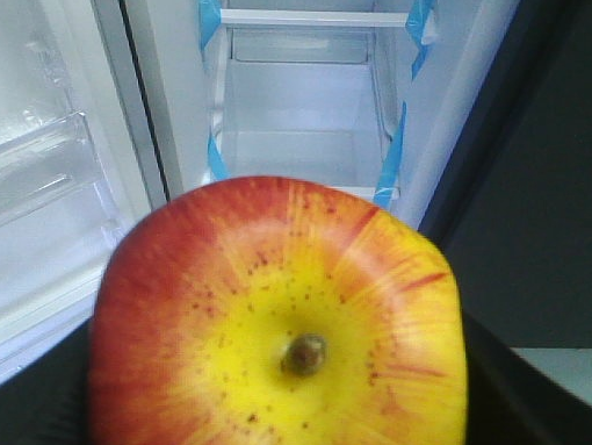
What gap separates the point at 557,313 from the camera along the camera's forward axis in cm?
98.5

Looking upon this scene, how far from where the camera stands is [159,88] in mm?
609

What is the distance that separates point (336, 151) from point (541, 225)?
21.35 inches

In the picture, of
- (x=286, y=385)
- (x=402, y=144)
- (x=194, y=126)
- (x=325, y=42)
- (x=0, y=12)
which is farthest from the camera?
(x=325, y=42)

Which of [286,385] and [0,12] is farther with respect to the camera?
[0,12]

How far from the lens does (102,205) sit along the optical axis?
634mm

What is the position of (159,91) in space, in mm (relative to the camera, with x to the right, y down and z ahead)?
(-147, -142, 611)

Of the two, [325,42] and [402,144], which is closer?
[402,144]

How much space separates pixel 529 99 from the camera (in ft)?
1.870

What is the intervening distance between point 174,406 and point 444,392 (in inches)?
1.43

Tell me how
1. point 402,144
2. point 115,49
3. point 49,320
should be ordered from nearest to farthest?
point 115,49, point 49,320, point 402,144

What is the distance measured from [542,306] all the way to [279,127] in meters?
0.624

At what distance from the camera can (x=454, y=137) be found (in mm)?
718

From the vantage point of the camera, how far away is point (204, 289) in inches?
3.33

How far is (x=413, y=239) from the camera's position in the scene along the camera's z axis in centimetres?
9.2

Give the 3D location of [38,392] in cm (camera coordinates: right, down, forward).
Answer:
(-3.5, 2.3, 8.0)

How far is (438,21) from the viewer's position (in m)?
0.708

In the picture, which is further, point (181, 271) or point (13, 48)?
point (13, 48)

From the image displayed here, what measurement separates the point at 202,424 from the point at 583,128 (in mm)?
616

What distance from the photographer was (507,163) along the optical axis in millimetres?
650

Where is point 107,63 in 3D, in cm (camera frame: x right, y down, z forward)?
(-16.1, -13.6, 48.4)

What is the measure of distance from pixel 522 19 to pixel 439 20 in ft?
0.572

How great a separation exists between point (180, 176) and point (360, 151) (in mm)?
493
